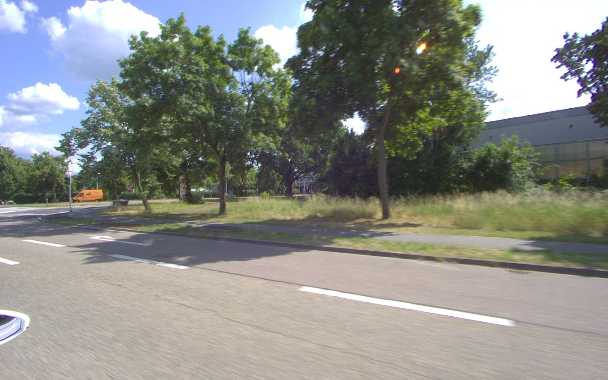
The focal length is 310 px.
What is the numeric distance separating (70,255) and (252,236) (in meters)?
5.13

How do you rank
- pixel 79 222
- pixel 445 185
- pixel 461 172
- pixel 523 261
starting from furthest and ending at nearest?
1. pixel 445 185
2. pixel 461 172
3. pixel 79 222
4. pixel 523 261

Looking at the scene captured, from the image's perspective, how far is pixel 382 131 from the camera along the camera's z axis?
13976mm

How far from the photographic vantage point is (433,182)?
27231 mm

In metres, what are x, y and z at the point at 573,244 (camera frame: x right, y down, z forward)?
(7.40, 1.30, 8.55)

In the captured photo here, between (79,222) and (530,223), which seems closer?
(530,223)

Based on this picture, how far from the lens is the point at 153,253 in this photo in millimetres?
8530

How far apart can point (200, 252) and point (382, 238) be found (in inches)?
222

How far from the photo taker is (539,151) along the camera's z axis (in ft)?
91.6

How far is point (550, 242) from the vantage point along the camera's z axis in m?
9.05

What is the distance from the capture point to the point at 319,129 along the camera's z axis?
11519 millimetres

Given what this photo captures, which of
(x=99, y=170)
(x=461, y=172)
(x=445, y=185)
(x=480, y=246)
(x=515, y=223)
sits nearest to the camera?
(x=480, y=246)

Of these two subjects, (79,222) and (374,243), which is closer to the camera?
(374,243)

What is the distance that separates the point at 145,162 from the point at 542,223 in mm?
24223

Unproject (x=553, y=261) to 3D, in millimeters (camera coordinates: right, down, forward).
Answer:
(5369, 1363, 6693)

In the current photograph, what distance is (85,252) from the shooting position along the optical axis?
337 inches

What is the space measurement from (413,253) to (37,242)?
12.2 meters

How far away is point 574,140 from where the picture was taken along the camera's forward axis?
30936 millimetres

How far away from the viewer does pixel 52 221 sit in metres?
18.7

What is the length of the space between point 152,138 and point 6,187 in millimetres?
73019

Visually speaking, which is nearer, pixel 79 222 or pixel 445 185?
pixel 79 222

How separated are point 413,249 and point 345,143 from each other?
21.8 meters

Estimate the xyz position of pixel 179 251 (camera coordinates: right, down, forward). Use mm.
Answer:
(-3538, 1524, 8767)
